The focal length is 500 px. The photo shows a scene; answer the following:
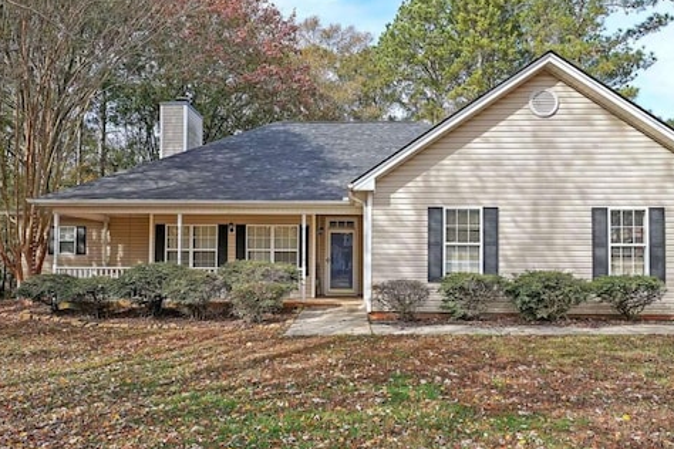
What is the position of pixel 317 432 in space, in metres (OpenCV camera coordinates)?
(-0.17, 1.85, 4.32)

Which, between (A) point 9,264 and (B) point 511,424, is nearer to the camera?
(B) point 511,424

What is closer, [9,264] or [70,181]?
[9,264]

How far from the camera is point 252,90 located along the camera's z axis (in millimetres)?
25219

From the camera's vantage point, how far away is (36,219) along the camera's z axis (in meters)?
13.5

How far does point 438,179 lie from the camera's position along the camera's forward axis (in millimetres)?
10637

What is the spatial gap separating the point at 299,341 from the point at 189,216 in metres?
6.93

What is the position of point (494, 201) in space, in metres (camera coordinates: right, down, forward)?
(3.31, -0.48, 10.59)

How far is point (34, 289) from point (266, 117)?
56.4ft

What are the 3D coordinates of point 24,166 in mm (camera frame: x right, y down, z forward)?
(-8215, -1496, 13276)

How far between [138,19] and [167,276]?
24.8ft

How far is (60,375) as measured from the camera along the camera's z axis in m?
6.44

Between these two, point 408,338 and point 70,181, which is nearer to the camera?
point 408,338

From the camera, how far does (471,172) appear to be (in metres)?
10.6

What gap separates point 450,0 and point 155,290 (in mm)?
25004

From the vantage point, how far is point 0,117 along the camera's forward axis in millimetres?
14542

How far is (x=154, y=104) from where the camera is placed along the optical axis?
25875 millimetres

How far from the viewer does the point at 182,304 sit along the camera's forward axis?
35.0ft

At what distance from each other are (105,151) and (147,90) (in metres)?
4.07

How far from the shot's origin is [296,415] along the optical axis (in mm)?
4757

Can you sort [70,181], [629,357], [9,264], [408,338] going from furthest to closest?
[70,181] > [9,264] > [408,338] > [629,357]

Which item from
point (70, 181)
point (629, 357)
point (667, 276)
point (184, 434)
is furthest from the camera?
point (70, 181)

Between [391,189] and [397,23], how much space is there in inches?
861
